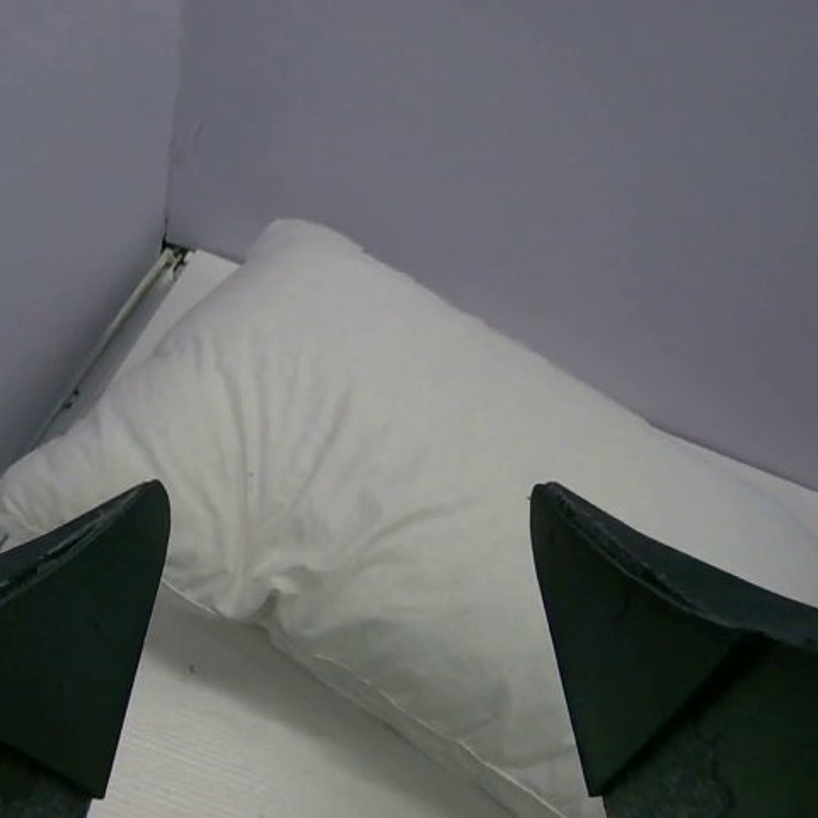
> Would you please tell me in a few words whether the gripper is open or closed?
The gripper is open.
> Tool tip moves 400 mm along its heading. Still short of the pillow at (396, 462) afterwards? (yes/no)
no
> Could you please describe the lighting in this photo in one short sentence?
The lighting is rather dim and soft, with a slightly cool tone.
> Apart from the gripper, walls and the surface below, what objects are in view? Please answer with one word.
Pillow
